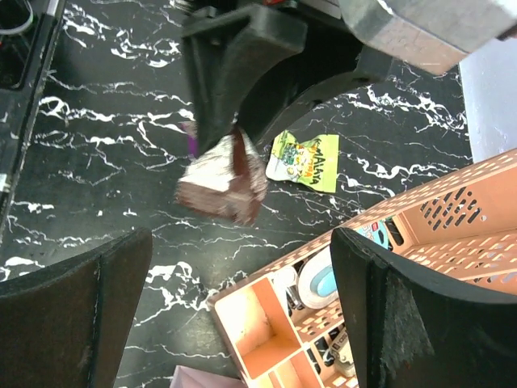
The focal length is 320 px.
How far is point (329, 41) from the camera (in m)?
0.14
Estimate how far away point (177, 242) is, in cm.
40.2
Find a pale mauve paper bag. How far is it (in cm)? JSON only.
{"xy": [191, 375], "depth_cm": 35.4}
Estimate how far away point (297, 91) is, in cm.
15.9
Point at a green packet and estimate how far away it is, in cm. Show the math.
Position in the image: (308, 163)
Opposite edges: (271, 158), (337, 164)
Apparent span = sqrt((337 - 271)^2 + (164 - 158)^2) = 66 px
Physical span: about 10.0 cm
Depth = focal length * physical span / apparent span = 320 * 10.0 / 66 = 48.5 cm
